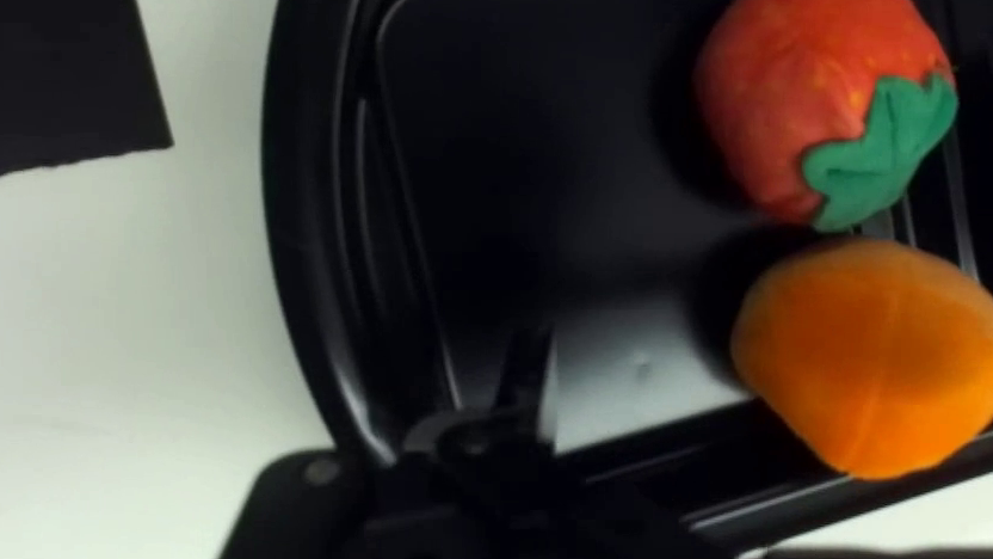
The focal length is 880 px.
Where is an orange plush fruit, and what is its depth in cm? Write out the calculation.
Position in the image: (871, 336)
Endpoints: (788, 259), (969, 441)
Span in pixels = √((969 − 788)² + (441 − 259)²) = 257 px
True span ≈ 5.3 cm
Distance = focal length × true span ÷ span in pixels = 880 × 5.3 ÷ 257 = 18.1 cm
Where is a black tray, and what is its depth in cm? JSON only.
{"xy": [500, 196], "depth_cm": 20.3}
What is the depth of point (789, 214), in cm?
18.4
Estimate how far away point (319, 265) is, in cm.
16.9
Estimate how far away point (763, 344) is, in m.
0.19
